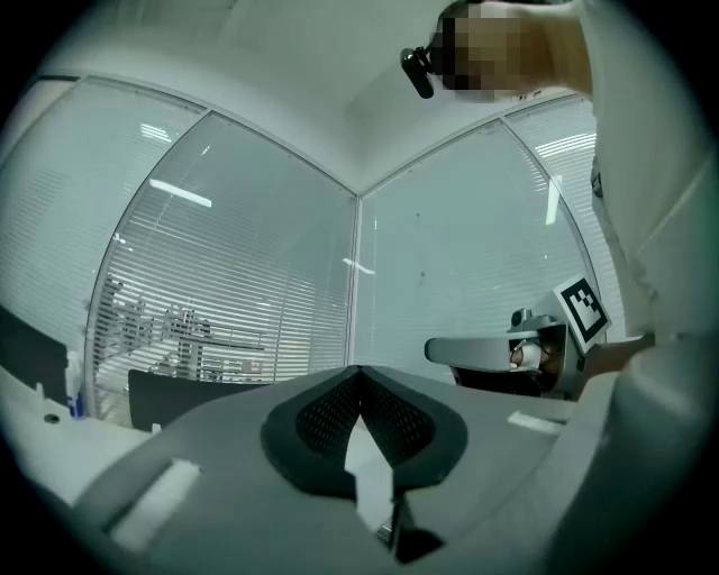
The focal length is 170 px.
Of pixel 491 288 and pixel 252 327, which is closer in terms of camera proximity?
pixel 491 288

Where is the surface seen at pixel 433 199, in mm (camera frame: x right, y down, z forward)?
(419, -489, 866)

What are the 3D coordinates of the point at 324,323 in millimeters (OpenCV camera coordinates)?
(-204, 226, 942)

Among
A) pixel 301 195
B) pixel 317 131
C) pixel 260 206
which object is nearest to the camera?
pixel 260 206

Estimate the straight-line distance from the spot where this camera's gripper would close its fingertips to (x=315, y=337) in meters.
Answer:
0.85

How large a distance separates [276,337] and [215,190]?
2.558 ft

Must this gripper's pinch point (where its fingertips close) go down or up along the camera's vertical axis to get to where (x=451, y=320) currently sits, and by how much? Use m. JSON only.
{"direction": "down", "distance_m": 0.099}

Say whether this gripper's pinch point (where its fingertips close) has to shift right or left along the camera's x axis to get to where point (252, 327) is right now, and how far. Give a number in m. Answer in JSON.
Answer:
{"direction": "left", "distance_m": 0.486}

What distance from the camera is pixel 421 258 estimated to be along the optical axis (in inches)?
32.86

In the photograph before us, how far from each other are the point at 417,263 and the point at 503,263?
40.4cm

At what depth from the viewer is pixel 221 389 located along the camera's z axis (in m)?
0.49

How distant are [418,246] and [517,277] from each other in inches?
19.35

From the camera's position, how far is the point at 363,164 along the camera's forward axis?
148.2cm

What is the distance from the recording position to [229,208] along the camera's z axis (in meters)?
0.66

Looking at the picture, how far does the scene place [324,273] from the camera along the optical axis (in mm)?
1000

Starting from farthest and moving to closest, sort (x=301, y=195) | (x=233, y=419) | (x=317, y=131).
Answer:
1. (x=317, y=131)
2. (x=301, y=195)
3. (x=233, y=419)

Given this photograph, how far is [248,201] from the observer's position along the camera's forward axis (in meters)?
0.73

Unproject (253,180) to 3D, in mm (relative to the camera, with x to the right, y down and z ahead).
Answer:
(-580, -571, 748)

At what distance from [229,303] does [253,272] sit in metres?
0.18

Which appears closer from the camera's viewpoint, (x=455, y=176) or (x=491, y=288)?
(x=491, y=288)

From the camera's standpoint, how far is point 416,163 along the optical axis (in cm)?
102.5

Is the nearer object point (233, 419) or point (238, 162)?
point (233, 419)

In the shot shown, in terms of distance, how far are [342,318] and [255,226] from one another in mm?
713

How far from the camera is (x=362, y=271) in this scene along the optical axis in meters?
1.13

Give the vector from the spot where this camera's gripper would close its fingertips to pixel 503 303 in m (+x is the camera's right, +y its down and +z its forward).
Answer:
(0.535, 0.019, 0.414)

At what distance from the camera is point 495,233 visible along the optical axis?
0.59m

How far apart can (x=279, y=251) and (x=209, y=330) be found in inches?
19.49
